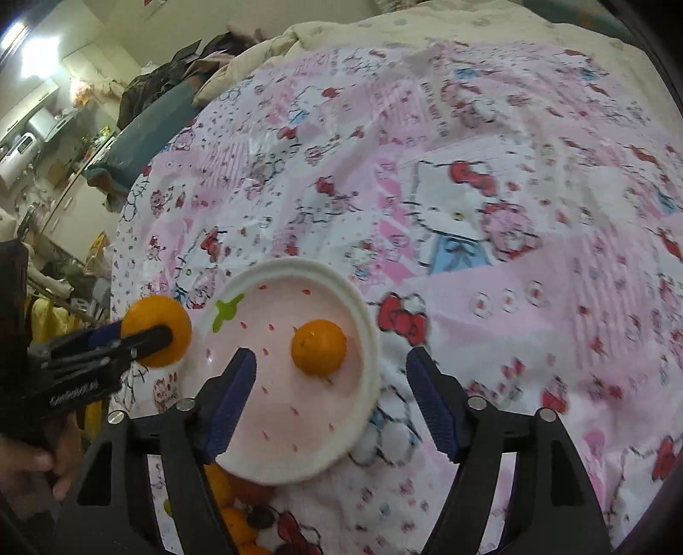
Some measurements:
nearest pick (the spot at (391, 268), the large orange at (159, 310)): the large orange at (159, 310)
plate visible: true
